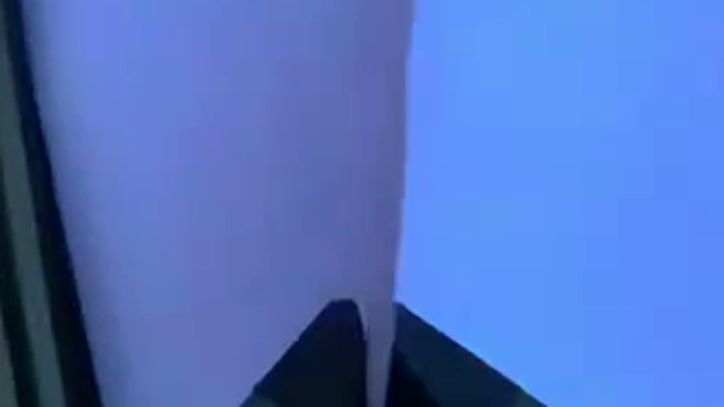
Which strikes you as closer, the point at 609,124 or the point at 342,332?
the point at 342,332

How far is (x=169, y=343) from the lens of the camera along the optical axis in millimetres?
189

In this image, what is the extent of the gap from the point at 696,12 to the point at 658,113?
2.5cm

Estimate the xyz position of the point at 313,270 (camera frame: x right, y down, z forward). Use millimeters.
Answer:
(-13, 18, 186)

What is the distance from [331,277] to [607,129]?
7.7 centimetres

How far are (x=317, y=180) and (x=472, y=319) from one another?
5.3 cm

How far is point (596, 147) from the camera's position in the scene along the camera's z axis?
0.179 metres

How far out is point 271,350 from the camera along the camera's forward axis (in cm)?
18.7

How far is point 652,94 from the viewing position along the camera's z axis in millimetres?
178

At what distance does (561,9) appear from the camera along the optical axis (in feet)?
0.583

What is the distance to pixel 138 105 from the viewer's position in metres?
0.184

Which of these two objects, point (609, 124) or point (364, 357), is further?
point (609, 124)

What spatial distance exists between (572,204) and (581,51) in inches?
1.46

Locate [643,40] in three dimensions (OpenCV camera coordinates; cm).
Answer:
(6.7, -3.9, 17.7)

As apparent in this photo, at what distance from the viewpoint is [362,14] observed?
0.589 ft

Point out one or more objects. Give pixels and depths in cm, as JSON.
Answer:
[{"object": "purple sheet", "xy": [654, 98], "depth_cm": 17.8}]

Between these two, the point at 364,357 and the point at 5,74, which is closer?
the point at 364,357

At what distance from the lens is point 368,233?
184mm
